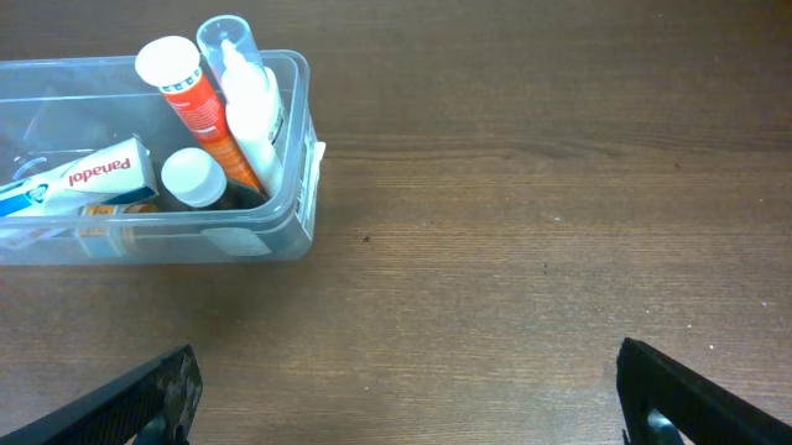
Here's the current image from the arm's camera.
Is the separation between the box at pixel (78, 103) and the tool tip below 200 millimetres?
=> Nope.
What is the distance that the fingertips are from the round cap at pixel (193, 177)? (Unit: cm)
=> It measures 18.1 centimetres.
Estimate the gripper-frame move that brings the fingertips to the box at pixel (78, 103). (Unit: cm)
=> It's 25.5 centimetres left, 2.5 centimetres up and 25.8 centimetres forward in the gripper's frame.
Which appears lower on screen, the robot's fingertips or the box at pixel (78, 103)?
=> The robot's fingertips are lower in the picture.
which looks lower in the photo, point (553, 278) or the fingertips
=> In the photo, the fingertips appear lower than point (553, 278).
